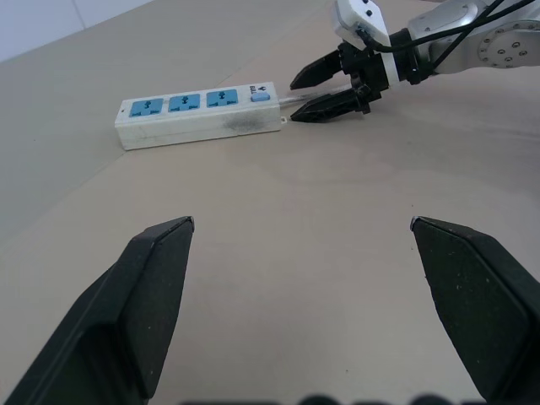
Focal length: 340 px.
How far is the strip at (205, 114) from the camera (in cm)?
35.2
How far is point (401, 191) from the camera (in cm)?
29.0
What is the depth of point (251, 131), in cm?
35.8
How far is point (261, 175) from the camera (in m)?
0.315
